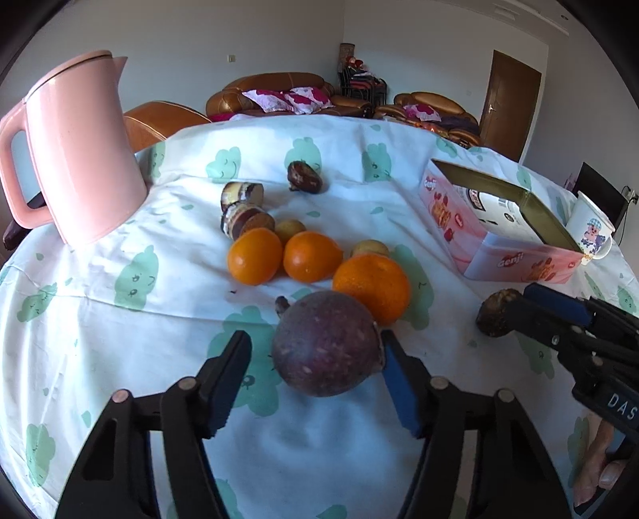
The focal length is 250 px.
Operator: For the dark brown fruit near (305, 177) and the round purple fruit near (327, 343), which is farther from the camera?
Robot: The dark brown fruit sits farther back.
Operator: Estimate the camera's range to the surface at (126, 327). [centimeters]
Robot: Looks like 13.1 cm.
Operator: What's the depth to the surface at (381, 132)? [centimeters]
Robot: Approximately 26.9 cm.
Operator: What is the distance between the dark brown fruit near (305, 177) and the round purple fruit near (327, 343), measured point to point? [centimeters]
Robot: 19.3 cm
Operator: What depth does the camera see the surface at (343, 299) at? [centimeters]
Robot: 10.2 cm.
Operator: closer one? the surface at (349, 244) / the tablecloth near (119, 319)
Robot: It's the tablecloth near (119, 319).
